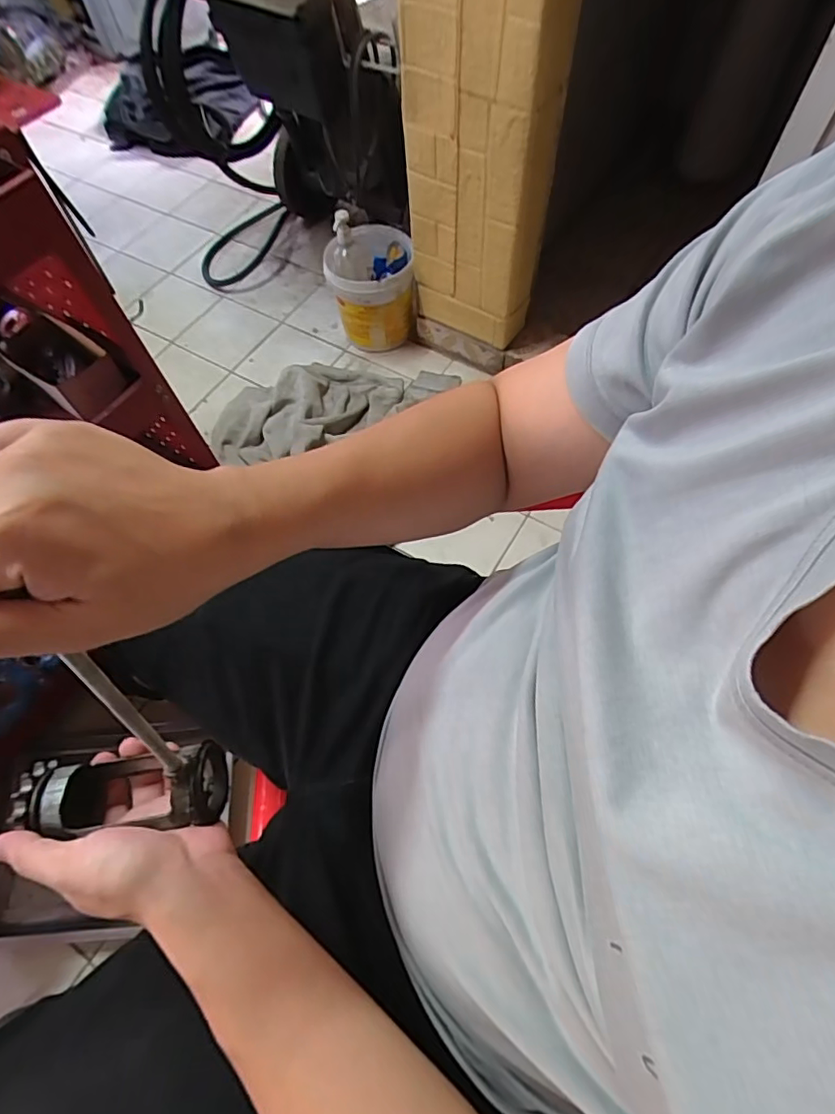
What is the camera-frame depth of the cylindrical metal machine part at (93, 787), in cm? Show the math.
Edge pixels: (12, 804), (229, 782)
True size parallel to the image plane ~ 13.5 cm
Apparent size = sqrt((229 - 12)**2 + (804 - 782)**2) = 218 px
Focal length ~ 540 px
Depth = focal length * true size / apparent size = 540 * 13.5 / 218 = 33.4 cm
